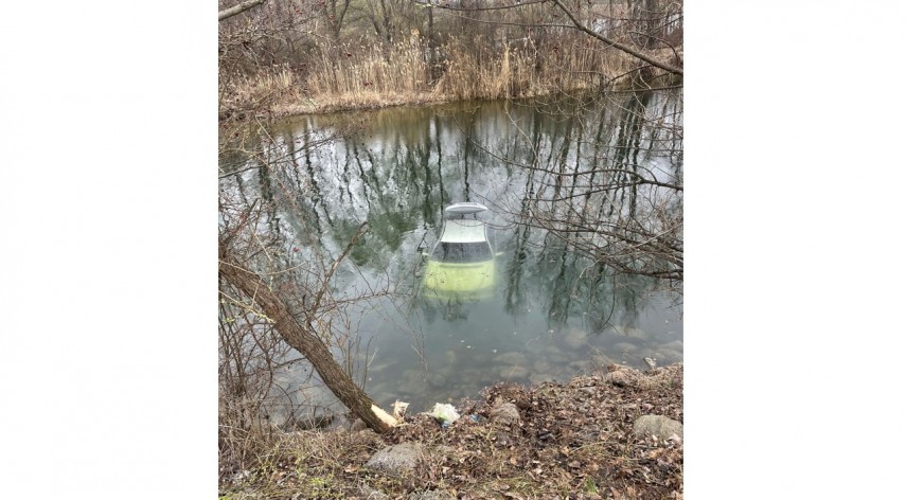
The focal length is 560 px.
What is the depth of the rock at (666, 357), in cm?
400.0
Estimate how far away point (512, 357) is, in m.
4.043
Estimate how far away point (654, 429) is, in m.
2.609
